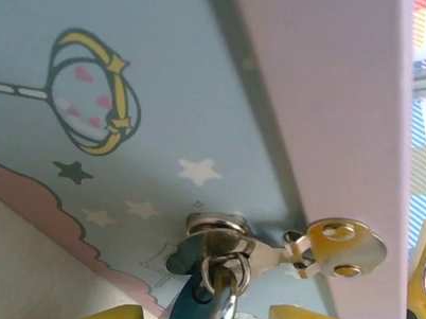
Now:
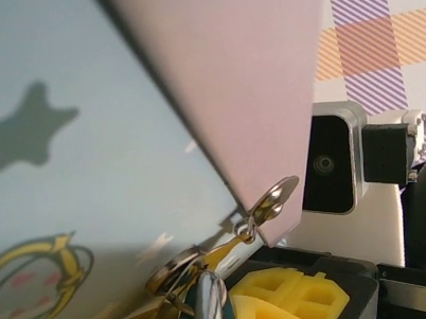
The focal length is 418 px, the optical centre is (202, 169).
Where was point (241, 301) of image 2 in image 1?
moved
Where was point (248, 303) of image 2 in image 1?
moved
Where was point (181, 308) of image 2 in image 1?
on the gripper
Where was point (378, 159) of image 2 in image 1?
out of view
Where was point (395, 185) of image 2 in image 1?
out of view
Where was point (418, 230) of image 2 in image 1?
out of view
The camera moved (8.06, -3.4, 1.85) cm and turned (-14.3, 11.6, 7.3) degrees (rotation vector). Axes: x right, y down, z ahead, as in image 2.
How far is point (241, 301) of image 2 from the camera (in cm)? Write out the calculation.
In image 1: it moved, so can't triangulate
Depth by eye ≈ 8.9 cm
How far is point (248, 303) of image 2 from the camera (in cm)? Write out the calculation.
In image 1: it moved, so can't triangulate
Depth by eye ≈ 8.7 cm
